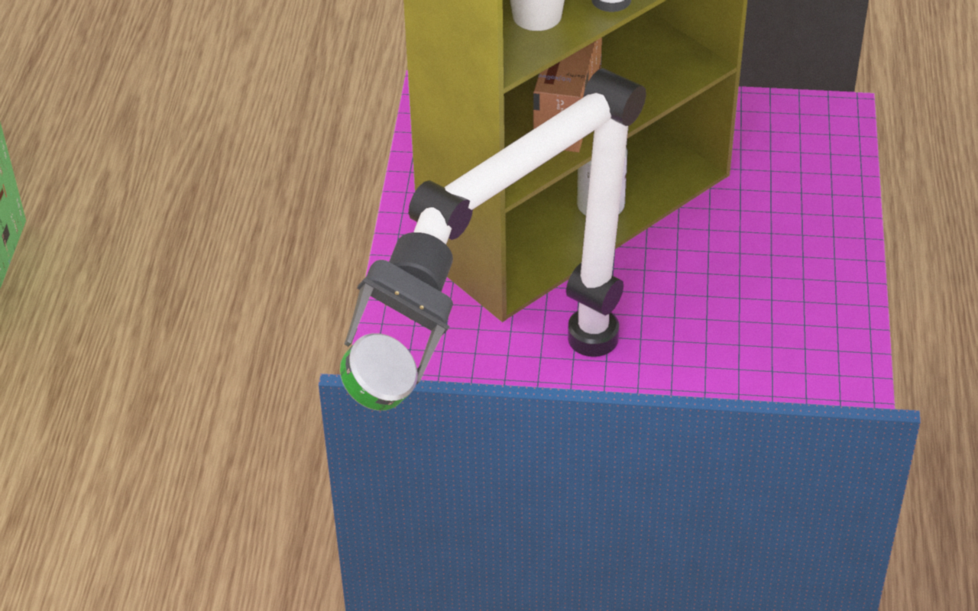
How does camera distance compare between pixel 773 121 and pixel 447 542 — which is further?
pixel 773 121

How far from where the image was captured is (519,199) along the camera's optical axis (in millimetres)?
2575

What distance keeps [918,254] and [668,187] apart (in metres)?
1.297

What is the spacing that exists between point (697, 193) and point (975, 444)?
1.086m

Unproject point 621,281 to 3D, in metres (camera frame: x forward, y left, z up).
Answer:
(2.603, -0.179, 0.033)

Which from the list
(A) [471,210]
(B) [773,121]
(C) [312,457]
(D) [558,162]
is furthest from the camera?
(C) [312,457]

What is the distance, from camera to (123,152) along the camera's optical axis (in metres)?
4.286

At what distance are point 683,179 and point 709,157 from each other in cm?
5.6

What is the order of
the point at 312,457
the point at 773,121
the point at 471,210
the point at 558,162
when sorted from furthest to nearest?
the point at 312,457
the point at 773,121
the point at 558,162
the point at 471,210

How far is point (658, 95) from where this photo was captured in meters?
2.720

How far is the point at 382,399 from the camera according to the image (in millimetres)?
2157

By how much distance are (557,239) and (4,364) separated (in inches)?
59.06

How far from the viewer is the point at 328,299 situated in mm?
3960

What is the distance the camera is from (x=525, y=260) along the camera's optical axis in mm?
2789

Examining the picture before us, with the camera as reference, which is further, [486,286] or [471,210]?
[486,286]

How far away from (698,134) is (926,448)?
105.2 cm

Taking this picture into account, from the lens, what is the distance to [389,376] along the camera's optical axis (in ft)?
7.122

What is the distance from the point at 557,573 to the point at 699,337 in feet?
1.281

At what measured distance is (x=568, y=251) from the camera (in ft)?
9.185

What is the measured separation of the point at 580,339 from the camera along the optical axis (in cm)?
264.6

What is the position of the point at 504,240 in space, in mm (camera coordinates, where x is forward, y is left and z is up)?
(2604, -21, 87)

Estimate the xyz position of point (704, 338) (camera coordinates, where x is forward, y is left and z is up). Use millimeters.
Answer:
(2687, -301, -46)
